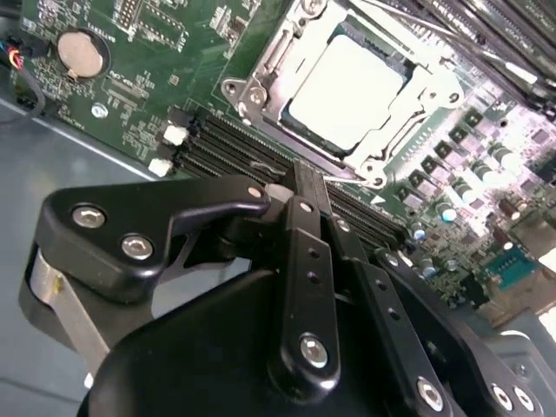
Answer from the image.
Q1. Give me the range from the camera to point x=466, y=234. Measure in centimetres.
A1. Depth: 21.2 centimeters.

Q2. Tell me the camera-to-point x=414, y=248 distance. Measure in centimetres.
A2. It's roughly 19.9 centimeters from the lens.

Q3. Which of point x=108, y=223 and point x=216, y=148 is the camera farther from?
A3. Point x=216, y=148 is more distant.

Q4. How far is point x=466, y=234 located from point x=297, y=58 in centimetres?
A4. About 14.8 centimeters.

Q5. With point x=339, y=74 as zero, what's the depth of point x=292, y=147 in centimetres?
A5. Depth difference is 2.7 centimeters.

